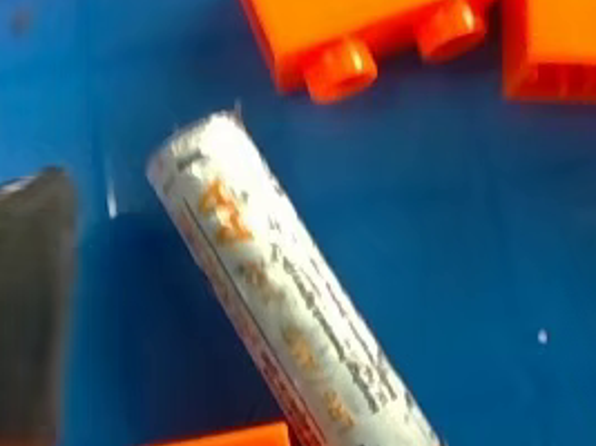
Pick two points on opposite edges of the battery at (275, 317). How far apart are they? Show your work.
True span ≈ 1.3 cm
Opposite edges: (242, 339), (335, 281)
Apparent span = √((335 - 242)² + (339 - 281)²) = 110 px
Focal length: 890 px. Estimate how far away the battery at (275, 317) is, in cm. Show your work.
Depth = focal length × true span / apparent span = 890 × 1.3 / 110 = 10.5 cm
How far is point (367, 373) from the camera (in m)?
0.098
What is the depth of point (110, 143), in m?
0.119
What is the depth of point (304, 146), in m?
0.118
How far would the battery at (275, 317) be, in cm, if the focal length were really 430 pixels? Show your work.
Depth = focal length × true span / apparent span = 430 × 1.3 / 110 = 5.1 cm
